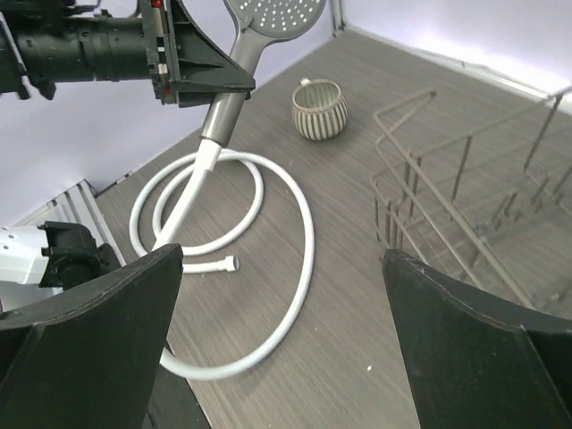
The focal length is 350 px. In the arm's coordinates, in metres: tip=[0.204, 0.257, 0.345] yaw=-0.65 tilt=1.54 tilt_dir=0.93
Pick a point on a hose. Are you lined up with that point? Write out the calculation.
Hose: at (308, 241)
Going straight down, the gripper lands at: (351, 400)
Gap right in the picture ~ -0.039 m
Gap up in the picture ~ 0.212 m
Picture right, in the arm's axes = (cos(yaw), sin(yaw)) = (cos(-0.65), sin(-0.65)) = (0.796, -0.605)
Picture up, in the arm's axes = (-sin(yaw), cos(yaw)) = (0.605, 0.796)
Move = gap right * picture right + gap up * picture up = -0.039 * (0.796, -0.605) + 0.212 * (0.605, 0.796) = (0.097, 0.192) m
Target = tip + move = (0.204, 0.257) + (0.097, 0.192) = (0.301, 0.449) m
Distance to move = sqrt(0.097**2 + 0.192**2) = 0.215 m
Lined up (within 0.02 m)? 0.215 >= 0.02, so no
